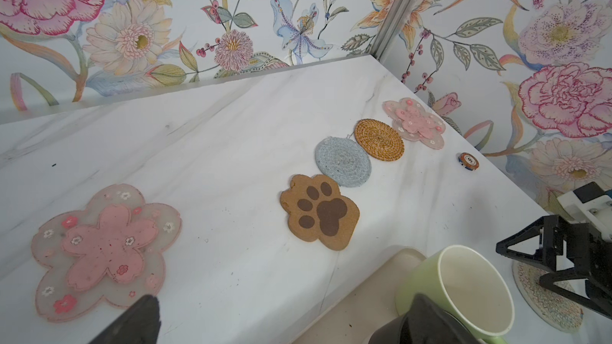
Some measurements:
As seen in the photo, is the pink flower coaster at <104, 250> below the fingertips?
No
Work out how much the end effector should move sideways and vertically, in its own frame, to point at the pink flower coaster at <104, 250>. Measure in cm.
20.8 centimeters to the left, 13.3 centimeters down
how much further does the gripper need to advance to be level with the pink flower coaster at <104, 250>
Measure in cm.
Around 16.9 centimeters
